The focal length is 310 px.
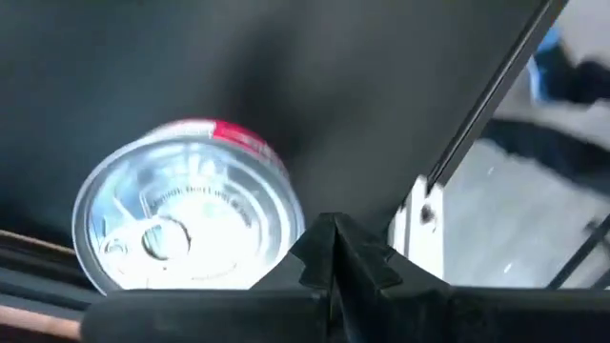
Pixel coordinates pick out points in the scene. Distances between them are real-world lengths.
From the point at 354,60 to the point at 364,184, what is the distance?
6.5cm

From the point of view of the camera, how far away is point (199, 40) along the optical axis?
5.22 inches

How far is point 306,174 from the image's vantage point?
163 mm

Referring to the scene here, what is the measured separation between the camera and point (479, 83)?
0.510 feet

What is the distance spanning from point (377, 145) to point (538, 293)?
0.130m

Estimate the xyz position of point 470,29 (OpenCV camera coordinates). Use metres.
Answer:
(0.077, -0.069, 0.145)

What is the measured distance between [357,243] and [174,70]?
0.112 meters

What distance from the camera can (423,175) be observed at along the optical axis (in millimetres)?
171

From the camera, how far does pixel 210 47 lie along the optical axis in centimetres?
13.4

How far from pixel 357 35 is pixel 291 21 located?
0.031 metres

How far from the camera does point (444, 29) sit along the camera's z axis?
5.66 inches

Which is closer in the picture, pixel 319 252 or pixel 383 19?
pixel 319 252

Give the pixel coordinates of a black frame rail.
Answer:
[486, 95]

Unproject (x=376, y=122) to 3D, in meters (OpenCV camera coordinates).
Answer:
(0.035, -0.026, 0.157)

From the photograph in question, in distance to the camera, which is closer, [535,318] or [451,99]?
[535,318]

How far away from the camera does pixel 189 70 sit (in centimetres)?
13.8

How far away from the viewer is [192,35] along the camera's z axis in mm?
132

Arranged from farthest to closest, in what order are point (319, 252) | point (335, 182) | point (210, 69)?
1. point (335, 182)
2. point (210, 69)
3. point (319, 252)
